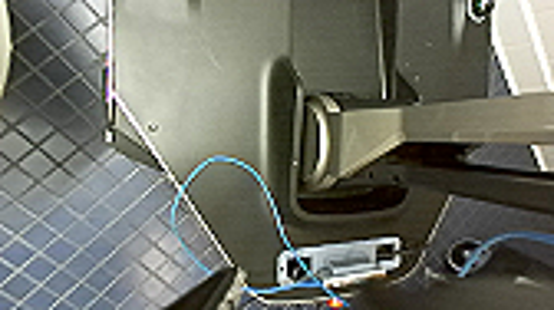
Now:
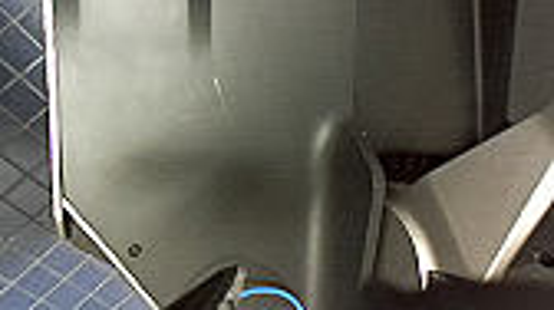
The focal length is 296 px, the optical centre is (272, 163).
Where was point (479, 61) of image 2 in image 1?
[380, 36]
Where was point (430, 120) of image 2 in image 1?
[346, 72]
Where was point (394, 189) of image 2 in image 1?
[310, 96]
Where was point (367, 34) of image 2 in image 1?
[301, 14]
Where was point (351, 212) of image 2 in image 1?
[285, 112]
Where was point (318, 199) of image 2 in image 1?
[267, 108]
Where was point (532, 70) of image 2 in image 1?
[412, 41]
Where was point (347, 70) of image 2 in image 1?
[284, 31]
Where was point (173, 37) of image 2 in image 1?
[179, 4]
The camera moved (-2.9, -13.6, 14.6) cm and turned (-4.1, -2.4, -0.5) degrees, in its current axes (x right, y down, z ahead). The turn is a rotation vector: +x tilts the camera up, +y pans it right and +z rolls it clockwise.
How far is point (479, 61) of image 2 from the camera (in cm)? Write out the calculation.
Same point in image 1: (380, 36)
Lens distortion: small
With the camera's turn undone = (380, 36) rotated by (4.1, 2.4, 0.5) degrees = (400, 9)
Disparity in x = 400 - 479 = -79 px
Pixels from centre = 400 - 272 = 128 px
Depth = (focal length * move right - pixels from centre * move ahead) / disparity = (296 * (-2.9) - 128 * 14.6) / (-79) = (-858.4 - 1868.8) / (-79) = -2727.2 / (-79) = 34.5 cm
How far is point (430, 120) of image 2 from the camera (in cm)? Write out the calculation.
Same point in image 1: (346, 72)
Lens distortion: small
With the camera's turn undone = (346, 72) rotated by (4.1, 2.4, 0.5) degrees = (362, 48)
Disparity in y = 48 - 120 = -72 px
Pixels from centre = 48 - 163 = -115 px
Depth = (focal length * move down - pixels from centre * move ahead) / disparity = (296 * (-13.6) - (-115) * 14.6) / (-72) = (-4025.6 - (-1679)) / (-72) = -2346.6 / (-72) = 32.6 cm
